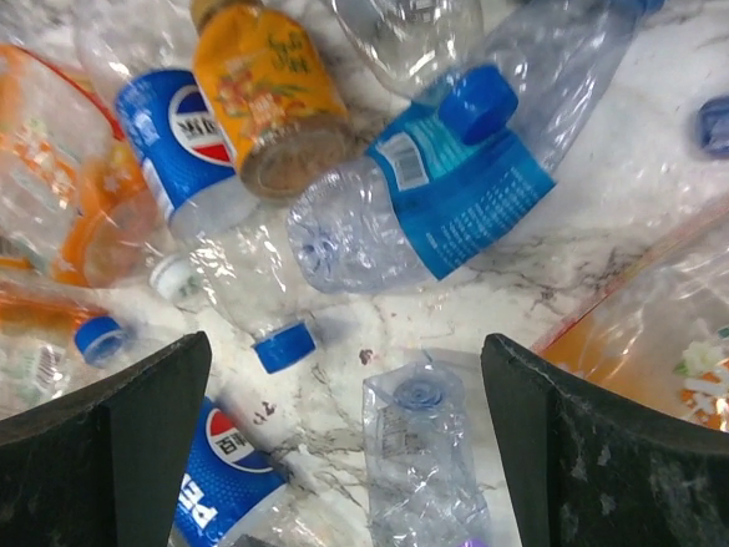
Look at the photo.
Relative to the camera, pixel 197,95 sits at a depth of 26.1 cm.
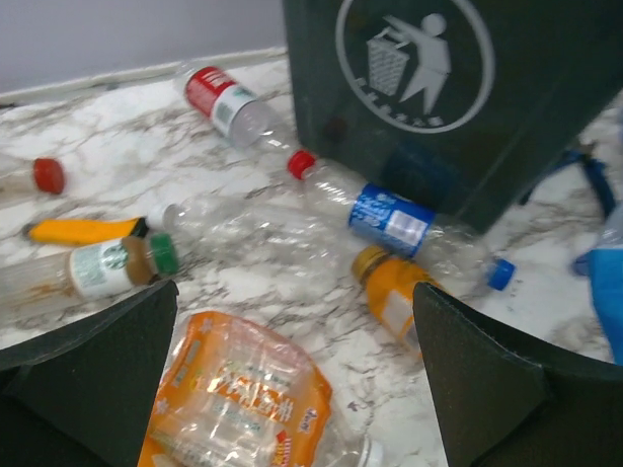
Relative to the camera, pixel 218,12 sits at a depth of 57.3 cm.
